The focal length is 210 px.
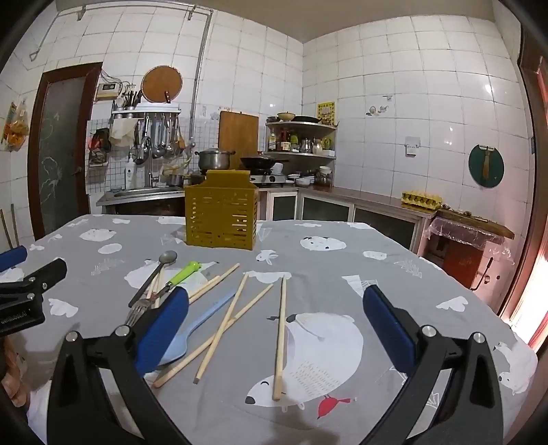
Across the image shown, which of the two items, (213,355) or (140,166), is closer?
(213,355)

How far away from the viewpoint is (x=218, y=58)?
59.71 inches

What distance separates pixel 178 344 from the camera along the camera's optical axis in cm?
17.6

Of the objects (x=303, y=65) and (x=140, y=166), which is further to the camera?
(x=303, y=65)

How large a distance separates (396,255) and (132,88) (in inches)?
77.47

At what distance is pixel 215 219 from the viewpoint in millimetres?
427

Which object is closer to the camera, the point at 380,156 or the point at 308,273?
the point at 308,273

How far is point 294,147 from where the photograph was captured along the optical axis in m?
2.057

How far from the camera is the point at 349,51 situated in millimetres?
1622

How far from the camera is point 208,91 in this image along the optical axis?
1585mm

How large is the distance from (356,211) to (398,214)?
0.328 m

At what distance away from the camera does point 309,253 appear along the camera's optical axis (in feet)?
1.433

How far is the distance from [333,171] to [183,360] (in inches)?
87.24

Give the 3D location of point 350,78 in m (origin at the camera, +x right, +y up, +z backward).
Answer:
(0.798, 1.536, -1.719)

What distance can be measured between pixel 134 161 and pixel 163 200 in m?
0.554

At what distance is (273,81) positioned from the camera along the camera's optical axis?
197.4cm

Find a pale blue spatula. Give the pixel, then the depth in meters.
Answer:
(202, 320), 0.221 meters

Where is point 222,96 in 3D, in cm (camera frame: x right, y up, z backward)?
(-49.6, 121.3, -168.3)
